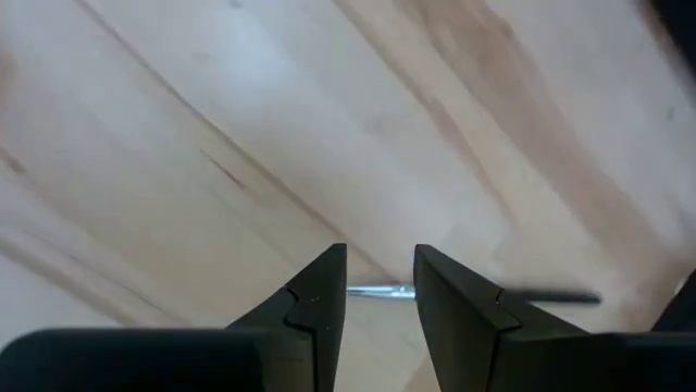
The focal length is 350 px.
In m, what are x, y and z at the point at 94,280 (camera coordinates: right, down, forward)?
(-0.085, 0.027, 0.116)

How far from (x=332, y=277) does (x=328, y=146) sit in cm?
6.3

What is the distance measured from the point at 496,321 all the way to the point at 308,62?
103 mm

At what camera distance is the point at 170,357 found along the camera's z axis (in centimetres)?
3.6

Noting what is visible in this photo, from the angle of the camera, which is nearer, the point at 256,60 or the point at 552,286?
the point at 256,60

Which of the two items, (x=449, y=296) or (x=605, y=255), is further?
(x=605, y=255)

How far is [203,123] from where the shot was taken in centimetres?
11.9

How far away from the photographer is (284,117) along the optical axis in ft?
0.41

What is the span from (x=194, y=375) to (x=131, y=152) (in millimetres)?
101

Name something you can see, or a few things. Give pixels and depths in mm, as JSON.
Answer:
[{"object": "thin brush", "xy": [555, 296], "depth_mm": 171}]

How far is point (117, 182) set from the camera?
0.11m

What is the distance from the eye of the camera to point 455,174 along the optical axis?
0.483 ft

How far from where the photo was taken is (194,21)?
0.374 ft

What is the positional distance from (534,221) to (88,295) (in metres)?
0.18

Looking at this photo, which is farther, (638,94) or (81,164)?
(638,94)

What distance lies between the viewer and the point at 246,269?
0.13 meters

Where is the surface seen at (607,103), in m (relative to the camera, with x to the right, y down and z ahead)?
(0.121, -0.044, 0.164)

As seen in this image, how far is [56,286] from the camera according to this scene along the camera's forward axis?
0.373 ft
